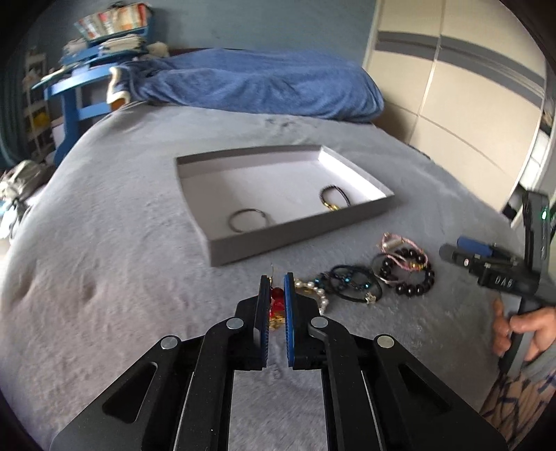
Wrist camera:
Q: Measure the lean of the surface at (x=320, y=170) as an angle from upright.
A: ~89 degrees
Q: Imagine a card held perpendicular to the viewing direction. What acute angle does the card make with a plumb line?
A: ~40 degrees
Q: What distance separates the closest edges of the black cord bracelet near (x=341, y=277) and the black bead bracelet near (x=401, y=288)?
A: ~10 mm
